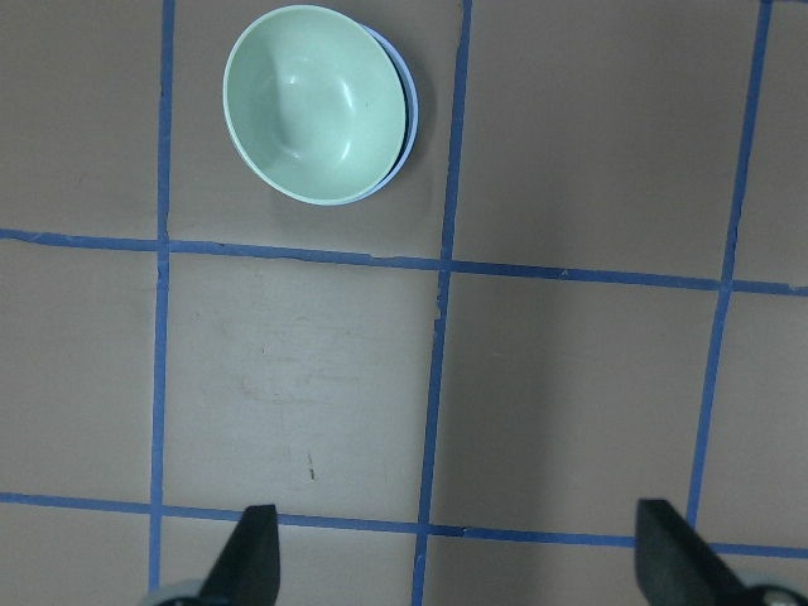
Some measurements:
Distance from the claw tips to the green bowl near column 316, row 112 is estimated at 39.0 cm.
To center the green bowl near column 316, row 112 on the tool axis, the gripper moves 8.9 cm to the left and 17.7 cm up.
